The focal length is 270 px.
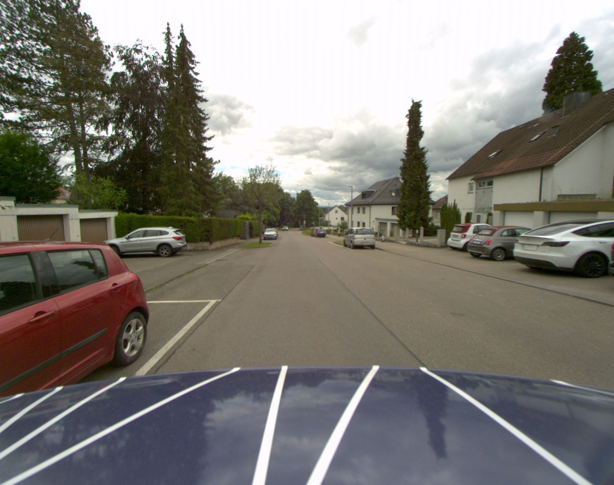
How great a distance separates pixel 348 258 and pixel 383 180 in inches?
1720

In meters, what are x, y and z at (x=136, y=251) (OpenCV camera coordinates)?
(-9.09, 0.48, 13.55)

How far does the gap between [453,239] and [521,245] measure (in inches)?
281

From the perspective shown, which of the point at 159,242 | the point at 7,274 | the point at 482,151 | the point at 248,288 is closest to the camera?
the point at 7,274

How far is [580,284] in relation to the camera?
816cm

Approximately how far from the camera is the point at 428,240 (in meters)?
23.6

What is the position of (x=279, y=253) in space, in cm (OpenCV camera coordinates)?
(-195, 69, 1787)

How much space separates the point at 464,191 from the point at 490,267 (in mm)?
19112

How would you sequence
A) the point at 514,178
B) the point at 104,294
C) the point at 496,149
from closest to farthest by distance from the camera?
1. the point at 104,294
2. the point at 514,178
3. the point at 496,149

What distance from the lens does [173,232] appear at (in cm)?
1412

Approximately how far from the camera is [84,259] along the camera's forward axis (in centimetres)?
274

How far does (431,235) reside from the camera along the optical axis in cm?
2756

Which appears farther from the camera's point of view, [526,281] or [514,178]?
[514,178]

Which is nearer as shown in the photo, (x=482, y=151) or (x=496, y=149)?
(x=496, y=149)

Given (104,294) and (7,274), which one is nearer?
(7,274)

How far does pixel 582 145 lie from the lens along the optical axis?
1666cm

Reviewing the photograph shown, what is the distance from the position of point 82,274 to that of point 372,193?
5138 cm

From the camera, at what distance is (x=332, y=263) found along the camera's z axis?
1271 cm

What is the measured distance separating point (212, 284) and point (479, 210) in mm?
23885

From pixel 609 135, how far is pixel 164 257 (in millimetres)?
25667

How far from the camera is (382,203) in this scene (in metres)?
46.5

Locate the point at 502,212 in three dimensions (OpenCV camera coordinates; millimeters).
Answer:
(11542, -1843, 17165)

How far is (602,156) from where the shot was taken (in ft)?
55.5
